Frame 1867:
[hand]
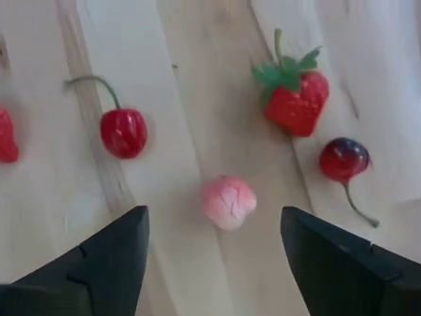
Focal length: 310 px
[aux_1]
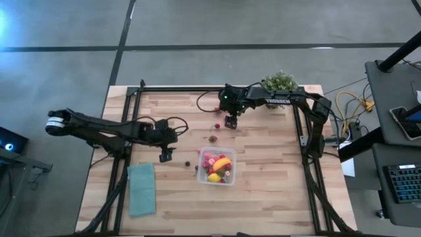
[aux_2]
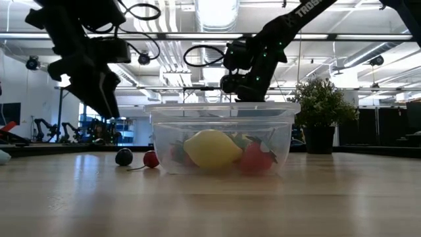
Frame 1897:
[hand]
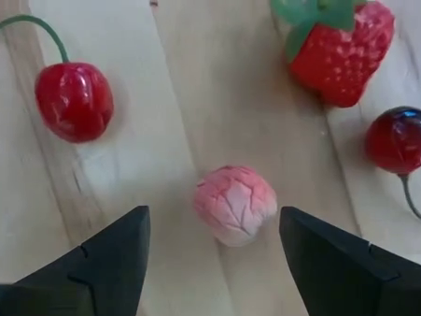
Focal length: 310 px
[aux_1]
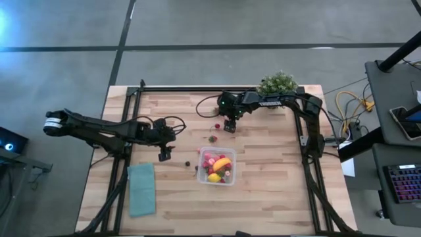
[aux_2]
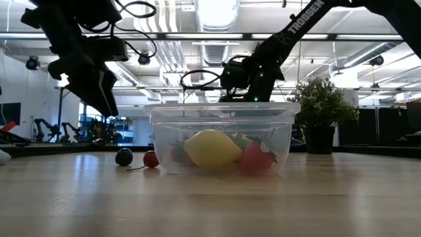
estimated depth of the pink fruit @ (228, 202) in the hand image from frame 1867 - 14.6 cm
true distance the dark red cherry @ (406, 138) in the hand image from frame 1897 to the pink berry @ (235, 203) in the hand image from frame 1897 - 6.3 cm
